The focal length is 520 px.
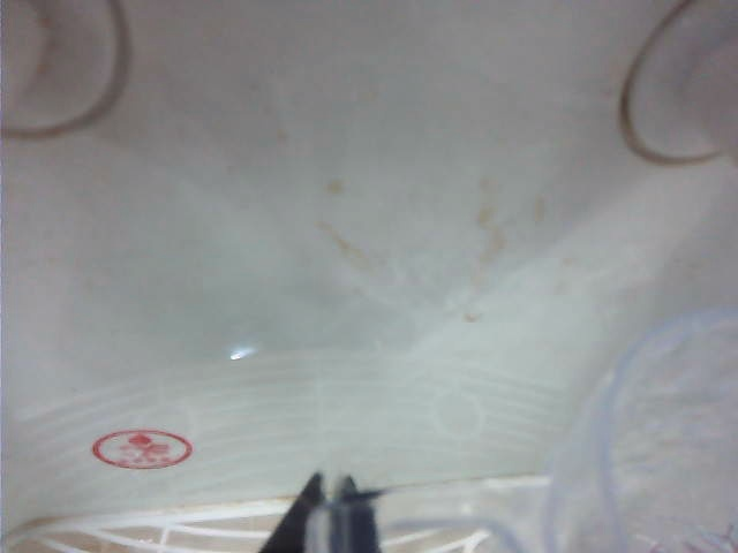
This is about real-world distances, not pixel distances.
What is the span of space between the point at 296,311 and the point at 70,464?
9.7 centimetres

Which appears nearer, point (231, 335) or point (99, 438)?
point (231, 335)

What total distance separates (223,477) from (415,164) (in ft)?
0.436

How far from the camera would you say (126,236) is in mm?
90

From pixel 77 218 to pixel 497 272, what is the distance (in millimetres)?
78

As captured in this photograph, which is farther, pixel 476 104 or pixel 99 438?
pixel 99 438

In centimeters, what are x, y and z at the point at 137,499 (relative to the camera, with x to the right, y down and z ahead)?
(-8.1, 7.5, 17.7)

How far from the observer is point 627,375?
5.98 inches

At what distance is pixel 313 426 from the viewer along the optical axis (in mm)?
152

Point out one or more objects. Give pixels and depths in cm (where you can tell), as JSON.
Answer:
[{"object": "drip tray", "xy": [173, 523], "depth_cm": 18.7}, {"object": "mug", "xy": [664, 449]}]

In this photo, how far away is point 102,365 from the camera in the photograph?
11.8 cm

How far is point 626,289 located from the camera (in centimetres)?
12.0

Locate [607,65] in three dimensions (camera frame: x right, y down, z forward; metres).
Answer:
(0.033, -0.031, 0.077)

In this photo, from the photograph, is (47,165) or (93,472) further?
(93,472)

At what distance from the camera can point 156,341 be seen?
113 mm

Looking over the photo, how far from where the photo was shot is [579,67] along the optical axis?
0.076m

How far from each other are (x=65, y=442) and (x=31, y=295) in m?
0.065

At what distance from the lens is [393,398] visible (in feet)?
0.476
